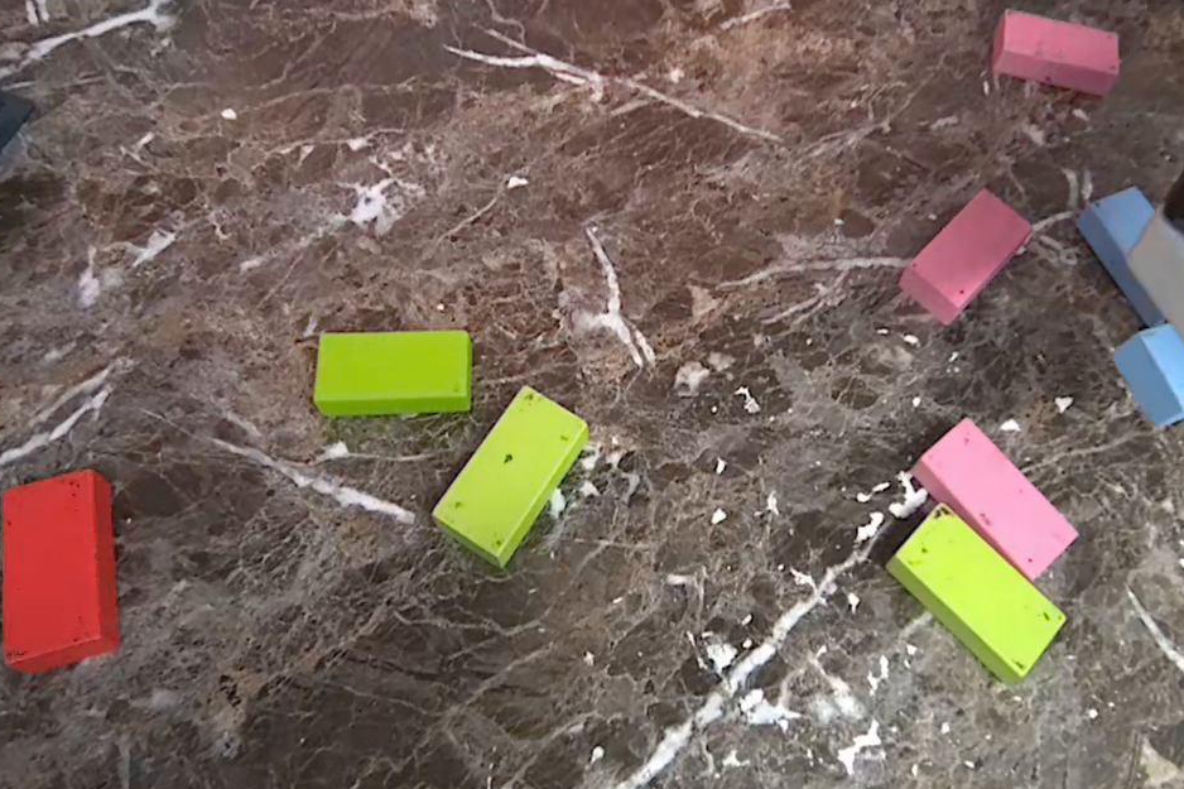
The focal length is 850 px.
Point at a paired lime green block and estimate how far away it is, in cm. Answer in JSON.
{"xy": [967, 585], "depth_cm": 31.7}
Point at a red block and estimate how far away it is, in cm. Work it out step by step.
Position in the image: (58, 516)
Endpoints: (52, 479), (63, 666)
Apparent size = √((63 - 52)² + (666 - 479)²) = 187 px
True size ≈ 6.2 cm
Distance = focal length × true size / apparent size = 850 × 6.2 / 187 = 28.2 cm
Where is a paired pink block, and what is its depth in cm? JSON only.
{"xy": [967, 475], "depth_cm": 33.6}
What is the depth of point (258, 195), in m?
0.377
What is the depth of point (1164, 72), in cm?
45.6
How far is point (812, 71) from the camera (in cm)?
43.5
